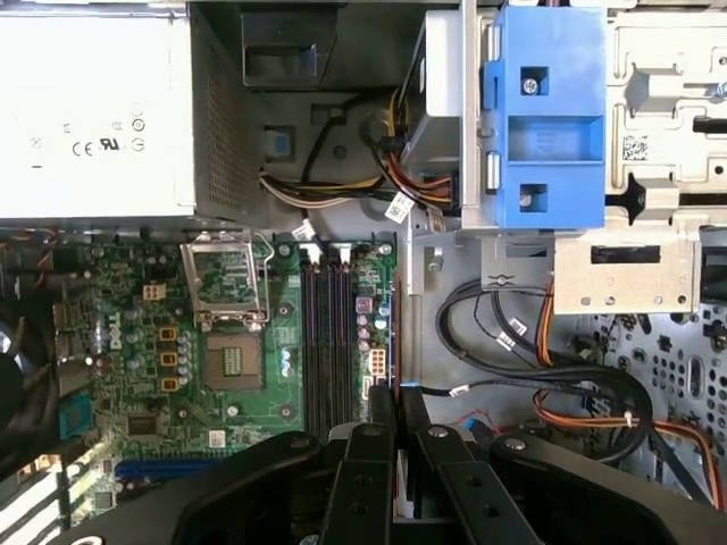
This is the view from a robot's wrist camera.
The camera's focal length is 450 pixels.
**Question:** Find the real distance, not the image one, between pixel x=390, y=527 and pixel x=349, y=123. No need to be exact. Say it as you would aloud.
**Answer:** Thirty centimetres

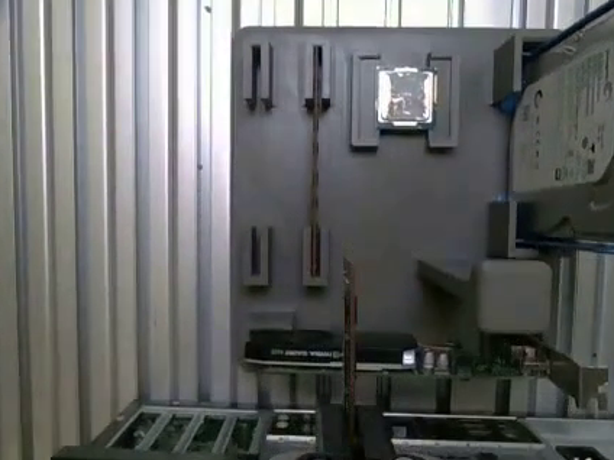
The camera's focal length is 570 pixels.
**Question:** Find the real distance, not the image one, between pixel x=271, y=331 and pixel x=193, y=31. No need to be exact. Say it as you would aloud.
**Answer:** Nineteen centimetres

